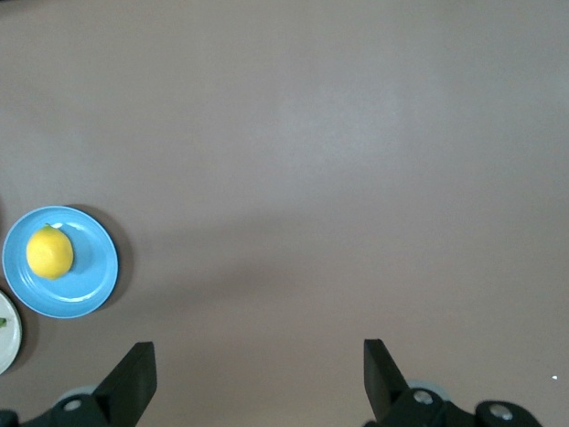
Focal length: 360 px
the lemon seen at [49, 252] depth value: 56.5cm.
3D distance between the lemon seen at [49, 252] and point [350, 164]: 51.3cm.
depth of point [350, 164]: 60.0cm.
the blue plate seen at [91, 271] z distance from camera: 61.7cm.
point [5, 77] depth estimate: 59.0cm.
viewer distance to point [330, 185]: 60.4cm.
